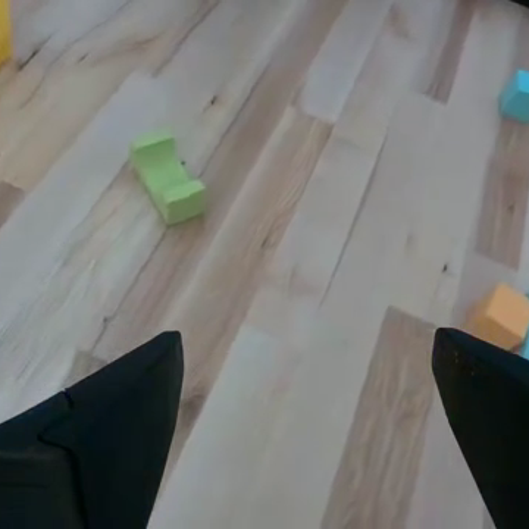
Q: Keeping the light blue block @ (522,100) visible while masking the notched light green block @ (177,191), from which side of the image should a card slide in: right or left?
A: left
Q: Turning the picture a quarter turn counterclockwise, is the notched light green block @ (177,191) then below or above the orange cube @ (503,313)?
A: below
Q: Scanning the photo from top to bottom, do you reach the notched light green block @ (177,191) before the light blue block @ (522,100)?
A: no
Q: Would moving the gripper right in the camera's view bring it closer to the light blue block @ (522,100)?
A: yes
